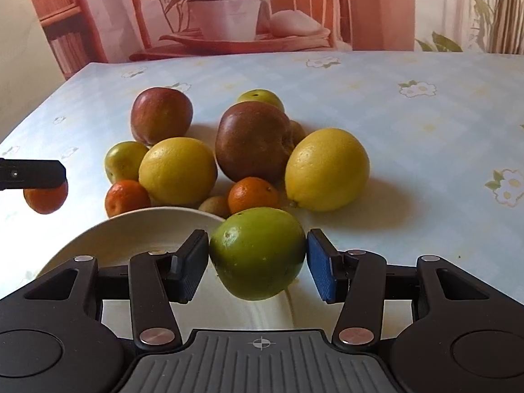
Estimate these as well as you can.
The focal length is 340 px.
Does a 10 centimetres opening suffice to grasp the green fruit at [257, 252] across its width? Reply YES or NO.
YES

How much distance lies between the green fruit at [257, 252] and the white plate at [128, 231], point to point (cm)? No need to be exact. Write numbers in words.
fifteen centimetres

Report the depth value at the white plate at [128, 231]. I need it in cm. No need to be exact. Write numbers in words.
twenty-four centimetres

